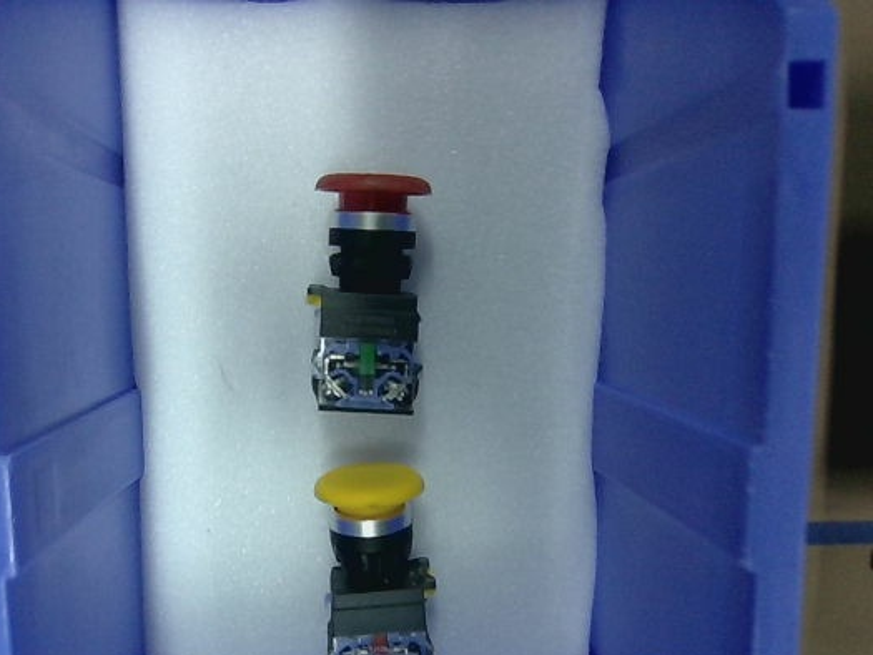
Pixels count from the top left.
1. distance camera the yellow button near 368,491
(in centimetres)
Approx. 26.0 cm.
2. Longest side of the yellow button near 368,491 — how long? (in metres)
Approx. 0.036 m.
